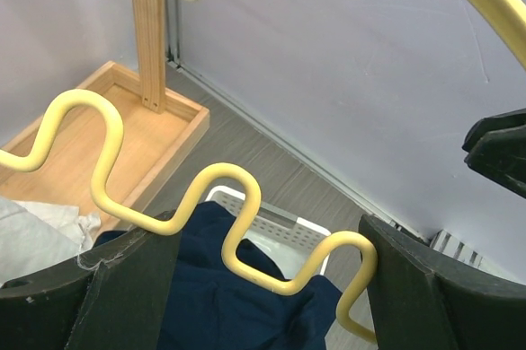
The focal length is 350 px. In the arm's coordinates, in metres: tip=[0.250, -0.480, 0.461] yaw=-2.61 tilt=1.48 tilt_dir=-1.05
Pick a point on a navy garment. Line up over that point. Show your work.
Navy garment: pixel (236, 337)
Spot straight below the gripper: (224, 337)
Error right in the picture ≈ 0.013 m
Error up in the picture ≈ 0.003 m
Picture right, in the arm's axes = (cos(yaw), sin(yaw)) = (cos(-2.61), sin(-2.61)) = (-0.862, -0.507)
Picture up, in the arm's axes = (-sin(yaw), cos(yaw)) = (0.507, -0.862)
Move = error right × picture right + error up × picture up = 0.013 × (-0.862, -0.507) + 0.003 × (0.507, -0.862) = (-0.010, -0.009) m
Goal = tip + move = (0.250, -0.480) + (-0.010, -0.009) = (0.240, -0.489) m
Distance to move = √((-0.010)² + (-0.009)²) = 0.013 m
Lined up already (within 0.02 m)? 0.013 < 0.02, so yes
